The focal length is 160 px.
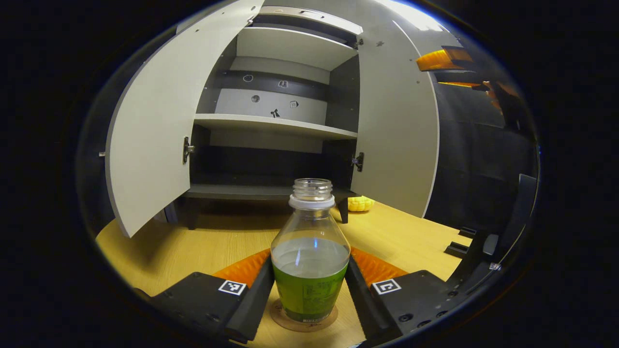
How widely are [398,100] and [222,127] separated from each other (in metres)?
0.528

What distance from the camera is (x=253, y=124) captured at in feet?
1.248

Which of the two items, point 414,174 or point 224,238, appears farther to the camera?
point 224,238

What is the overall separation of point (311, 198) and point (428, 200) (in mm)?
289

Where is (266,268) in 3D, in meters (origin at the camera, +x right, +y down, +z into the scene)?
(-0.034, 0.084, 0.099)

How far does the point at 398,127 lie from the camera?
0.316m

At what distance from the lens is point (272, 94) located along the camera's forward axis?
0.578 m

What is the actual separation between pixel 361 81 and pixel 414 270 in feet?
2.193

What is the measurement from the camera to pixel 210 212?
0.441 metres

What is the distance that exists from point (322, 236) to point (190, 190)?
36.1cm

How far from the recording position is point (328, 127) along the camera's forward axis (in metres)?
0.401

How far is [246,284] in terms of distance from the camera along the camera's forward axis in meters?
0.068

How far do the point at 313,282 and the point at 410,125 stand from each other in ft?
1.229

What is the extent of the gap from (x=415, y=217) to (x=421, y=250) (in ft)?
0.869

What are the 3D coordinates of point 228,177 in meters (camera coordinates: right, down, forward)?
(-0.274, 0.006, 0.476)

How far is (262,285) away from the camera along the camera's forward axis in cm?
8.0

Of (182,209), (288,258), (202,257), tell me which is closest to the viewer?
(288,258)

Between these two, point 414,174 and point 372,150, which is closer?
point 414,174

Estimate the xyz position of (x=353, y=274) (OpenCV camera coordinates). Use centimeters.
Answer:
(3.3, 8.3, 9.0)

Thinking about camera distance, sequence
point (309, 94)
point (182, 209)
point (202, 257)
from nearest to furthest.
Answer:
point (202, 257) → point (182, 209) → point (309, 94)

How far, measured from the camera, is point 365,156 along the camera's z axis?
16.56 inches

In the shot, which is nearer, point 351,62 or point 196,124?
point 196,124

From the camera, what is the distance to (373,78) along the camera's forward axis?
0.369 metres
